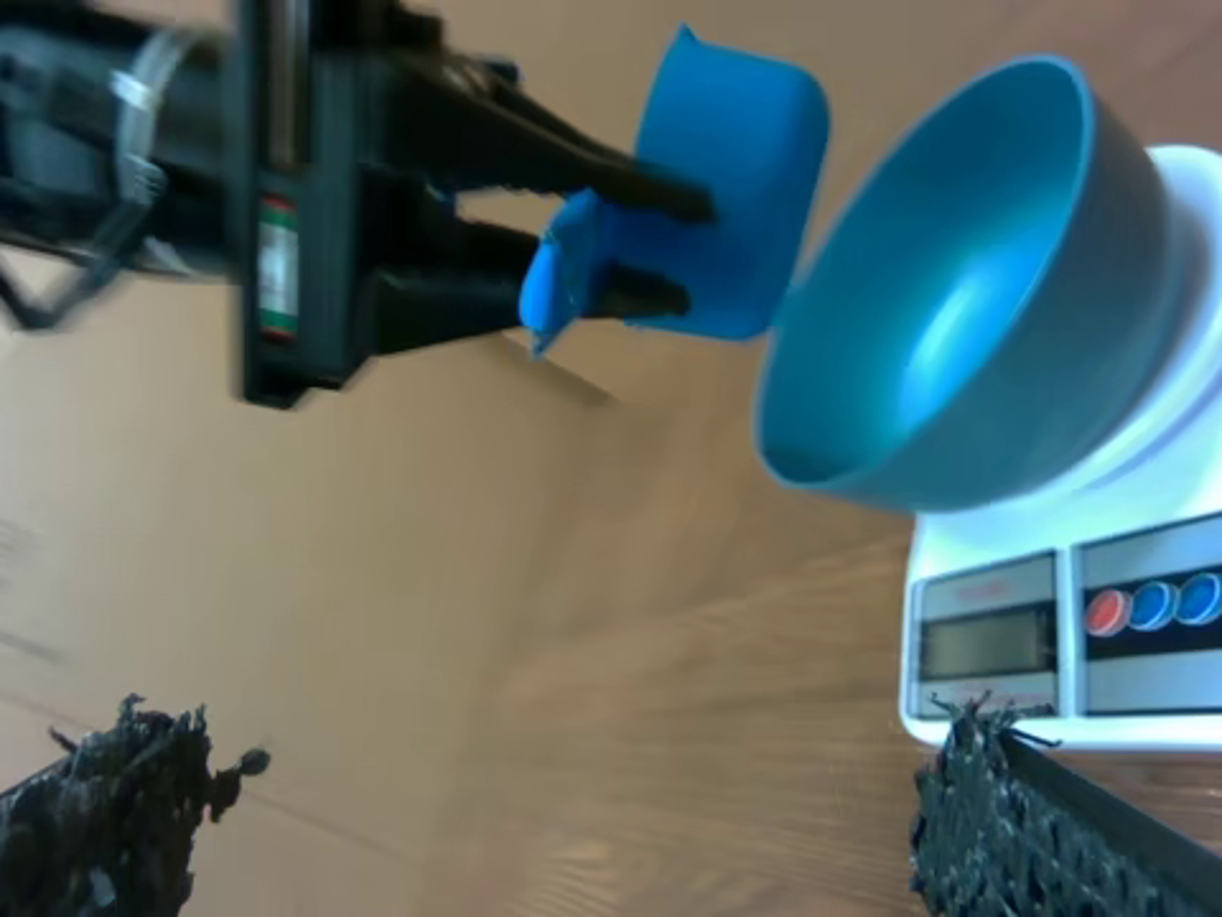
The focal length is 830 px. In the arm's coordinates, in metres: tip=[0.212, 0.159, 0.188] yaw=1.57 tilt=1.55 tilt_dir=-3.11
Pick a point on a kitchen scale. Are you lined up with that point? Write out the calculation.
Kitchen scale: at (1146, 599)
Where the gripper would land if it went straight down: right of the image
Error right in the image ≈ 0.019 m (as if seen from straight overhead; perspective puts the point's pixel left of the landing spot)
Error up in the image ≈ 0.126 m
Image right, in the arm's axes = (cos(yaw), sin(yaw)) = (cos(1.57), sin(1.57)) = (0.001, 1.000)
Image up, in the arm's axes = (-sin(yaw), cos(yaw)) = (-1.000, 0.001)
Move = error right × image right + error up × image up = 0.019 × (0.001, 1.000) + 0.126 × (-1.000, 0.001) = (-0.126, 0.019) m
New position = tip + move = (0.212, 0.159) + (-0.126, 0.019) = (0.086, 0.178) m
Length of the move = √((-0.126)² + 0.019²) = 0.127 m
Lined up (within 0.02 m)? 0.127 ≥ 0.02, so no
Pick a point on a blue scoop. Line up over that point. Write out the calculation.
Blue scoop: at (731, 128)
Where the gripper would land if it went straight down: right of the image
Error right in the image ≈ 0.066 m (as if seen from straight overhead; perspective puts the point's pixel left of the landing spot)
Error up in the image ≈ 0.165 m
Image right, in the arm's axes = (cos(yaw), sin(yaw)) = (cos(1.57), sin(1.57)) = (0.001, 1.000)
Image up, in the arm's axes = (-sin(yaw), cos(yaw)) = (-1.000, 0.001)
Move = error right × image right + error up × image up = 0.066 × (0.001, 1.000) + 0.165 × (-1.000, 0.001) = (-0.165, 0.066) m
New position = tip + move = (0.212, 0.159) + (-0.165, 0.066) = (0.047, 0.225) m
Length of the move = √((-0.165)² + 0.066²) = 0.178 m
Lined up before the move (within 0.02 m)? 0.178 ≥ 0.02, so no
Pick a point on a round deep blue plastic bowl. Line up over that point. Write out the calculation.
Round deep blue plastic bowl: at (958, 255)
Where the gripper would land if it went straight down: right of the image
Error right in the image ≈ 0.072 m (as if seen from straight overhead; perspective puts the point's pixel left of the landing spot)
Error up in the image ≈ 0.282 m
Image right, in the arm's axes = (cos(yaw), sin(yaw)) = (cos(1.57), sin(1.57)) = (0.001, 1.000)
Image up, in the arm's axes = (-sin(yaw), cos(yaw)) = (-1.000, 0.001)
Move = error right × image right + error up × image up = 0.072 × (0.001, 1.000) + 0.282 × (-1.000, 0.001) = (-0.282, 0.072) m
New position = tip + move = (0.212, 0.159) + (-0.282, 0.072) = (-0.070, 0.231) m
Length of the move = √((-0.282)² + 0.072²) = 0.291 m
Lined up before the move (within 0.02 m)? 0.291 ≥ 0.02, so no
